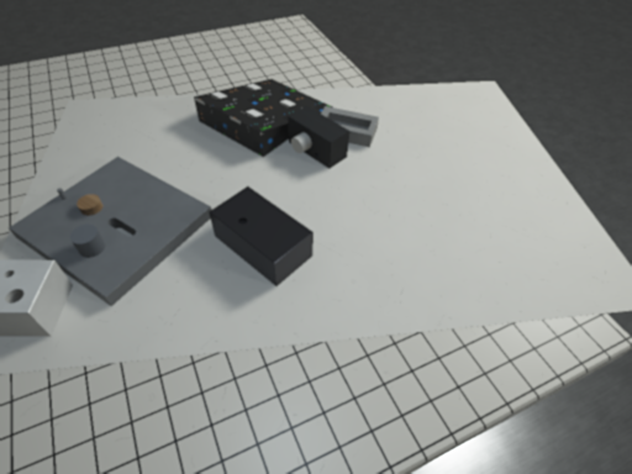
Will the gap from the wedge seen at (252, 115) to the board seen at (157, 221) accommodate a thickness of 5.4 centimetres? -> yes
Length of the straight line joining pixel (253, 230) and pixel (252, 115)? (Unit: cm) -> 19.4
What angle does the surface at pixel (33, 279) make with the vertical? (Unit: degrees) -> 90
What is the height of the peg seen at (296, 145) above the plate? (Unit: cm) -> 1.5
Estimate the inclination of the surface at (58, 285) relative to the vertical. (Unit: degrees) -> 0
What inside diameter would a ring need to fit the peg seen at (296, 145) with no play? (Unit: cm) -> 2.0
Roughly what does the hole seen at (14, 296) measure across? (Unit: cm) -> 1.4
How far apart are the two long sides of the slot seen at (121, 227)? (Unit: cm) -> 1.0
